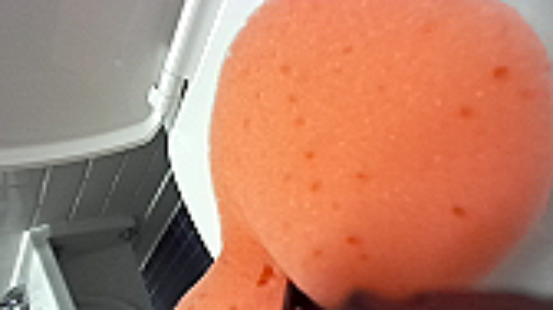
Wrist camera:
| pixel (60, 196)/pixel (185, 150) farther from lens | pixel (60, 196) |
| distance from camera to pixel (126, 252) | 92 cm |
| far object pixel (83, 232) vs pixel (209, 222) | pixel (83, 232) |
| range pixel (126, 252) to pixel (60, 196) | 32 cm |
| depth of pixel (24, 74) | 22 cm |
